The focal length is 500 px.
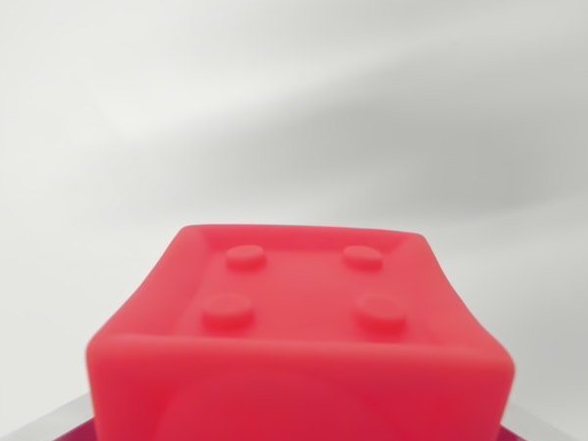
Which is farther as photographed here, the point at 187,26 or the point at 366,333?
the point at 187,26

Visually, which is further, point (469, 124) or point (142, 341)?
point (469, 124)

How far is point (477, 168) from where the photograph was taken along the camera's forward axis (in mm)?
245

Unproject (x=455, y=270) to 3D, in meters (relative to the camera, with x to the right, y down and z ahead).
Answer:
(0.085, 0.026, 0.260)

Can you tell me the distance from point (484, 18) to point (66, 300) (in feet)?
0.821

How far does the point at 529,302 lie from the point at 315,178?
133 millimetres

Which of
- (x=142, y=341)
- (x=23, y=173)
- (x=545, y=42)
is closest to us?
(x=142, y=341)

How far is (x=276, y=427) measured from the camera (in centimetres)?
6.9

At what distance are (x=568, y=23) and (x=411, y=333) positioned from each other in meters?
0.215

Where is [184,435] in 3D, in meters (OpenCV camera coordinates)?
(-0.015, 0.030, 0.070)

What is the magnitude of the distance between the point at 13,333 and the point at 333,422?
0.264 meters

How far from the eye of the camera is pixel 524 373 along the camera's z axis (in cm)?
27.7

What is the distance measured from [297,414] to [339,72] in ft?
0.631

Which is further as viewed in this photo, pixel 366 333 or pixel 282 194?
pixel 282 194

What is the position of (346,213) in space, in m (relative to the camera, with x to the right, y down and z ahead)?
(0.027, -0.004, 0.253)

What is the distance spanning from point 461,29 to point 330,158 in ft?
0.271

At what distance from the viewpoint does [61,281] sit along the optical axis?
26.7 centimetres

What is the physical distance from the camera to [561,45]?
0.228 meters

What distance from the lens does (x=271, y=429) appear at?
0.226 ft

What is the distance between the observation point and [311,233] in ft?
0.336

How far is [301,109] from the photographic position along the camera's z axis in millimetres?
239

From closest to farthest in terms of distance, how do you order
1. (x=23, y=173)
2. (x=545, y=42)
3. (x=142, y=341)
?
(x=142, y=341), (x=545, y=42), (x=23, y=173)

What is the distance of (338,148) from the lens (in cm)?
24.4
